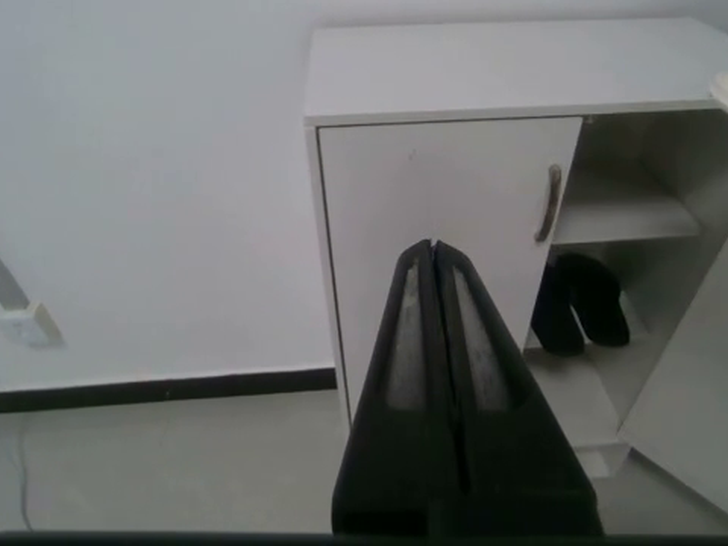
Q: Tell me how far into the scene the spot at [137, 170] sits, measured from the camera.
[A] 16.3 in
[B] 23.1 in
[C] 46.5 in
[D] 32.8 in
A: D
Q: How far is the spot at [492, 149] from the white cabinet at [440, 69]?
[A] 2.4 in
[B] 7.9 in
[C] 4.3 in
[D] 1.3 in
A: C
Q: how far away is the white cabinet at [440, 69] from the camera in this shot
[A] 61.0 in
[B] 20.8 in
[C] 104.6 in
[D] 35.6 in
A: B
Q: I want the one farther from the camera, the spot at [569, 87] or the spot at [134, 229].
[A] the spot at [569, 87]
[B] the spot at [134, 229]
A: B
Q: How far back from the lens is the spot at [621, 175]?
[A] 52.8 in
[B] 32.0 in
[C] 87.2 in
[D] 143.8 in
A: B
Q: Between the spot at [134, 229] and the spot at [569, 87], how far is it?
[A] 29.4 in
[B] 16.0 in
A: A
